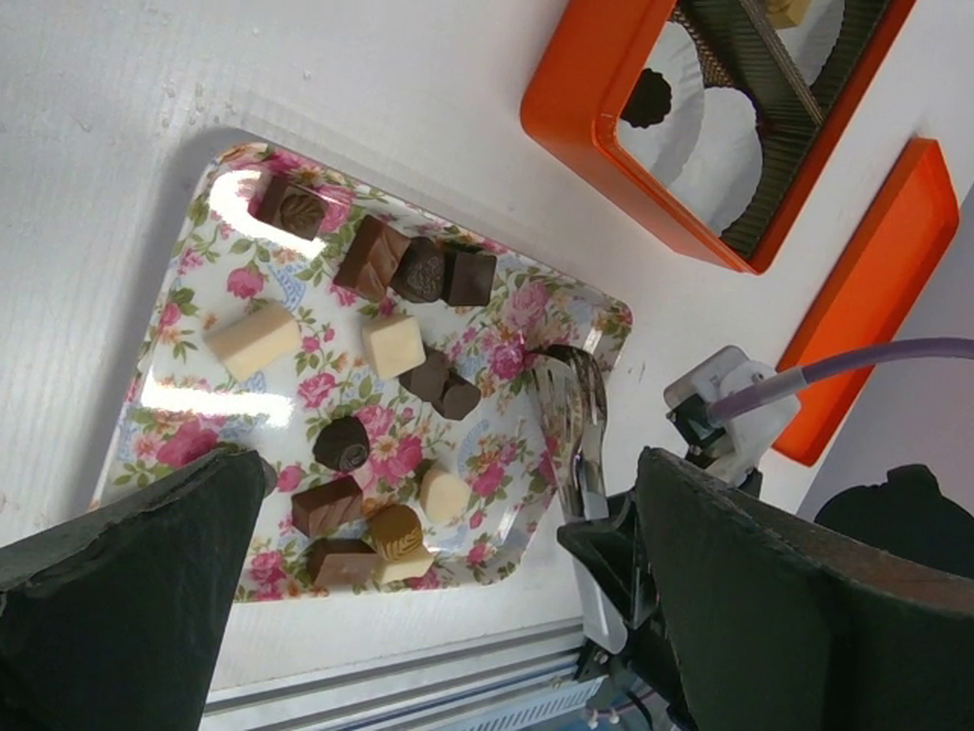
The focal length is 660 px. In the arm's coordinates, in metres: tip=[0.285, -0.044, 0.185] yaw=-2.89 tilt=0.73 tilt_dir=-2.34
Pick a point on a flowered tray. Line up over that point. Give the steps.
Flowered tray: pixel (244, 265)
Spot straight below the gripper: (198, 253)
Error right in the picture ≈ 0.017 m
Error up in the picture ≈ -0.009 m
Picture right, in the arm's axes = (cos(yaw), sin(yaw)) = (cos(-2.89), sin(-2.89)) = (-0.969, -0.249)
Picture up, in the arm's axes = (-sin(yaw), cos(yaw)) = (0.249, -0.969)
Move = error right * picture right + error up * picture up = 0.017 * (-0.969, -0.249) + (-0.009) * (0.249, -0.969) = (-0.019, 0.004) m
Target = tip + move = (0.285, -0.044) + (-0.019, 0.004) = (0.266, -0.040) m
Distance to move = sqrt((-0.019)^2 + 0.004^2) = 0.019 m
Lined up before moving (within 0.02 m)? 0.019 < 0.02, so yes
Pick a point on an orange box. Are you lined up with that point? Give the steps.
Orange box: pixel (562, 110)
Spot straight below the gripper: (198, 253)
Error right in the picture ≈ 0.171 m
Error up in the picture ≈ 0.043 m
Picture right, in the arm's axes = (cos(yaw), sin(yaw)) = (cos(-2.89), sin(-2.89)) = (-0.969, -0.249)
Picture up, in the arm's axes = (-sin(yaw), cos(yaw)) = (0.249, -0.969)
Move = error right * picture right + error up * picture up = 0.171 * (-0.969, -0.249) + 0.043 * (0.249, -0.969) = (-0.155, -0.084) m
Target = tip + move = (0.285, -0.044) + (-0.155, -0.084) = (0.130, -0.128) m
Distance to move = sqrt((-0.155)^2 + (-0.084)^2) = 0.176 m
Lined up (within 0.02 m)? 0.176 >= 0.02, so no
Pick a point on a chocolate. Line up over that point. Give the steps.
Chocolate: pixel (379, 244)
Spot straight below the gripper: (198, 253)
Error right in the picture ≈ 0.076 m
Error up in the picture ≈ -0.008 m
Picture right, in the arm's axes = (cos(yaw), sin(yaw)) = (cos(-2.89), sin(-2.89)) = (-0.969, -0.249)
Picture up, in the arm's axes = (-sin(yaw), cos(yaw)) = (0.249, -0.969)
Move = error right * picture right + error up * picture up = 0.076 * (-0.969, -0.249) + (-0.008) * (0.249, -0.969) = (-0.076, -0.011) m
Target = tip + move = (0.285, -0.044) + (-0.076, -0.011) = (0.209, -0.055) m
Distance to move = sqrt((-0.076)^2 + (-0.011)^2) = 0.077 m
Lined up before moving (within 0.02 m)? 0.077 >= 0.02, so no
